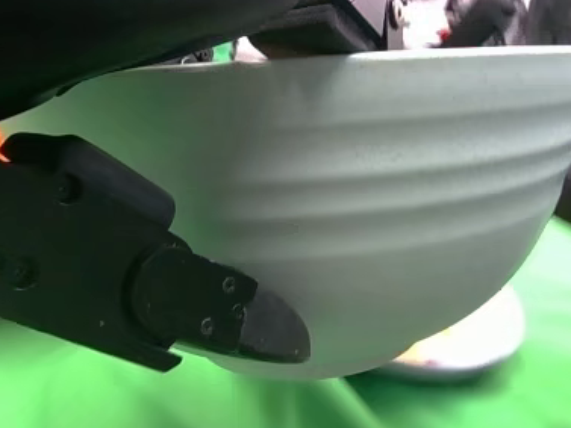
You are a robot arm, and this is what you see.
Looking at this photo, what's the depth of the surface at 143,161? Round it. Answer: 15 cm
I need to know: is the surface at 215,182 over 7 cm from the camera? Answer: Yes
Estimate the camera's range to the surface at 227,170. Round it. Answer: 15 cm
What distance is the surface at 131,309 from the camera at? Round it. Answer: 12 cm
